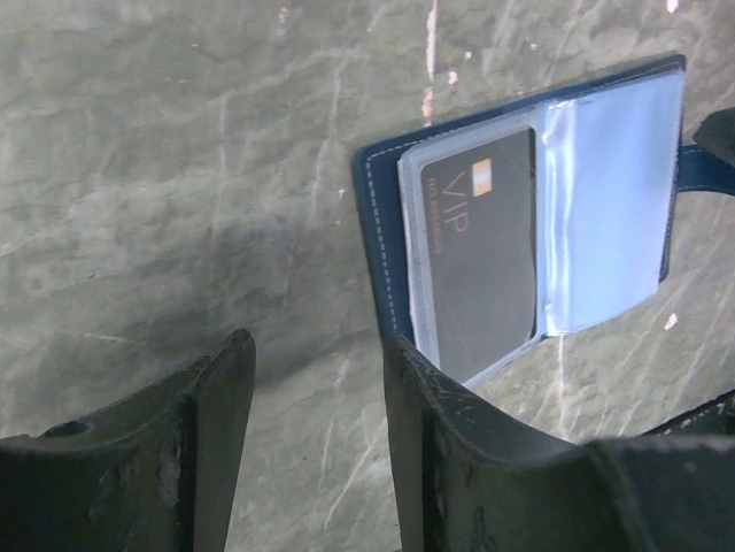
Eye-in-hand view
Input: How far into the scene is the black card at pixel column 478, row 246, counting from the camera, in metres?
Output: 0.176 metres
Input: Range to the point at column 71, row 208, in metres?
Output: 0.116 metres
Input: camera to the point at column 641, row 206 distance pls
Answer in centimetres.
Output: 21.3 centimetres
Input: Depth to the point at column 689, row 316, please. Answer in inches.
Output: 11.4 inches
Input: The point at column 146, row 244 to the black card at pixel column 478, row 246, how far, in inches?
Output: 4.3 inches
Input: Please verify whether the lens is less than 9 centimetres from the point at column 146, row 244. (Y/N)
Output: N
